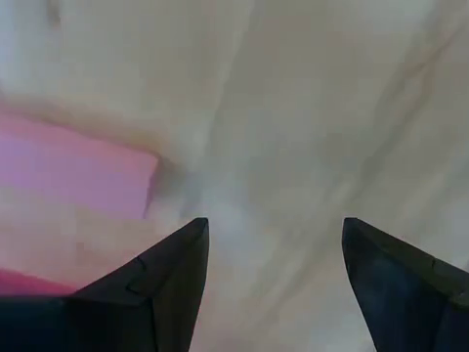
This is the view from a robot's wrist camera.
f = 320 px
Check whether the pink block at pixel (10, 151) lies right of the TCP. Answer yes or no.
no
Is the pink block at pixel (10, 151) still farther away than 3 centimeters along the line the tool tip is pointing? Answer yes or no.
no
